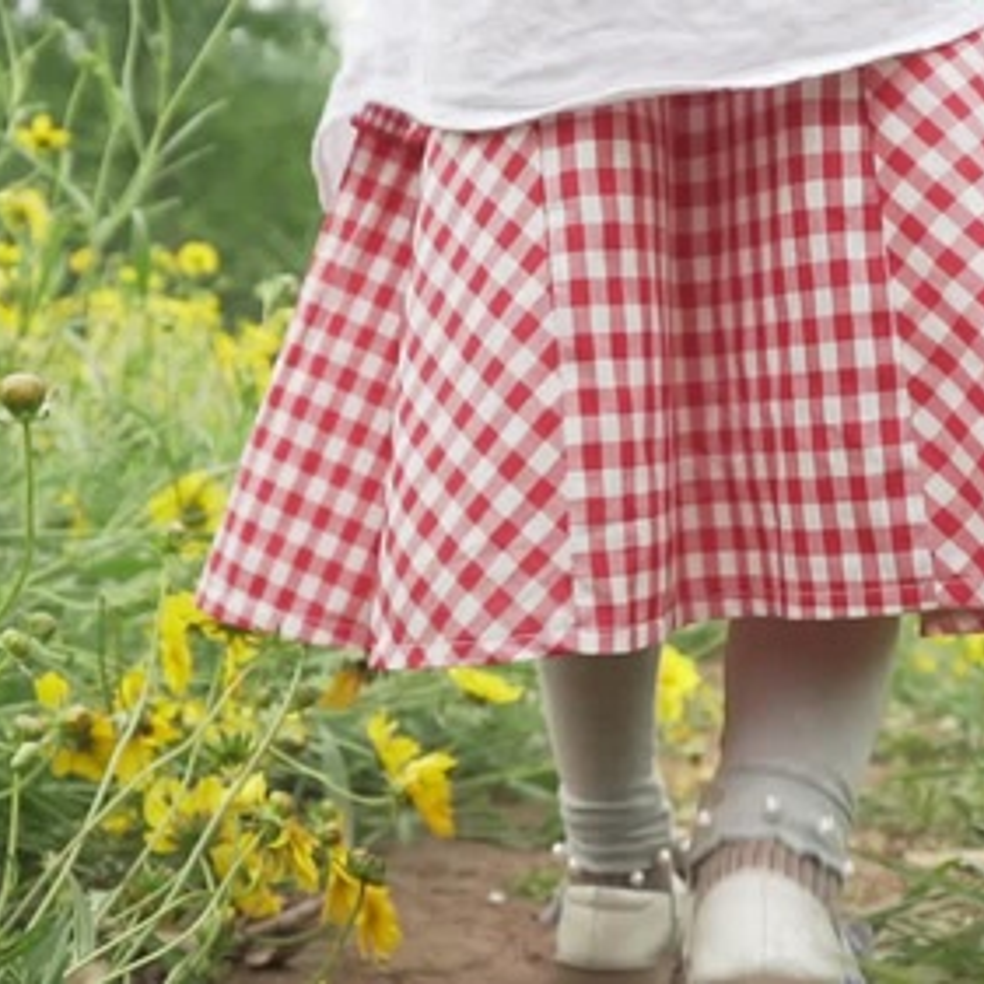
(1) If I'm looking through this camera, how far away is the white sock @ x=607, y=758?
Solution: 1.98 meters
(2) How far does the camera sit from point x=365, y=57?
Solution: 1.91 meters
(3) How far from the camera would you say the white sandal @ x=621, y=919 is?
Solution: 1.99 meters
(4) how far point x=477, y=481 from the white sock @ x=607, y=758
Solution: 0.24 meters
